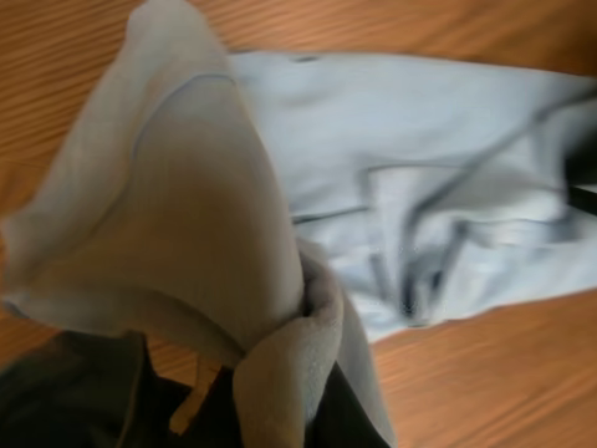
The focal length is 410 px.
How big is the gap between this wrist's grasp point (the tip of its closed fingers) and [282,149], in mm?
168

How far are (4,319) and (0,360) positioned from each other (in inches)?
1.09

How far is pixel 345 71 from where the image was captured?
23.9 cm

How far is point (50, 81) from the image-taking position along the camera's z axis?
0.708 feet

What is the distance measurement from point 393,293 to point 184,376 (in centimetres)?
14.3

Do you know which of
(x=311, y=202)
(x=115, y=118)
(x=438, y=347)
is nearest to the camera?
(x=115, y=118)

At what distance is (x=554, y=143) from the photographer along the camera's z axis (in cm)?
26.3

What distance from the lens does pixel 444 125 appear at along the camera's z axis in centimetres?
25.5

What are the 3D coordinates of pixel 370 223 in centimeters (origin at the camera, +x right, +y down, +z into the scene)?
(4.5, 0.0, 25.7)

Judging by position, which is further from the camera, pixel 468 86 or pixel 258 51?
pixel 468 86

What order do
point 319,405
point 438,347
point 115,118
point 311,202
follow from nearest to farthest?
1. point 319,405
2. point 115,118
3. point 311,202
4. point 438,347

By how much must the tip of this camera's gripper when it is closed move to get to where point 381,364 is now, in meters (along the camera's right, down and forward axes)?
(0.061, 0.065, 0.192)

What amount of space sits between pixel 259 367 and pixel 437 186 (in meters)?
0.211

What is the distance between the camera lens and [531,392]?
0.316 m

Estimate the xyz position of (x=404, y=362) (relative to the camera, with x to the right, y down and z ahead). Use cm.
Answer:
(7.6, 9.9, 29.0)

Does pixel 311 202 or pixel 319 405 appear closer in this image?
pixel 319 405

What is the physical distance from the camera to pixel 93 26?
214mm

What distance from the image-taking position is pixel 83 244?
211 millimetres

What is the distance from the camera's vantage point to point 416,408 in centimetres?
30.1

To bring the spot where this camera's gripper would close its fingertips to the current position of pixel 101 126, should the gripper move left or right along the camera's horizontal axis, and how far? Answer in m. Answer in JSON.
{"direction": "left", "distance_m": 0.106}

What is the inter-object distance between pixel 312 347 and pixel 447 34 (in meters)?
0.230

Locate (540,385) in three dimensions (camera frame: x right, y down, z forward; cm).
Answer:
(18.8, 12.6, 31.6)

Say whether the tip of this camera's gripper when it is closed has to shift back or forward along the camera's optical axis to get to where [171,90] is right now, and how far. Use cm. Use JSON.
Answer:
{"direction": "forward", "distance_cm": 12.0}

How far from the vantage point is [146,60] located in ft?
0.705

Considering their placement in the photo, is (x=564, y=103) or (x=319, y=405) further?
(x=564, y=103)

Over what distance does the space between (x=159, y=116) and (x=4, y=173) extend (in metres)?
0.096

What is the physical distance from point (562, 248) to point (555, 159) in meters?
0.063
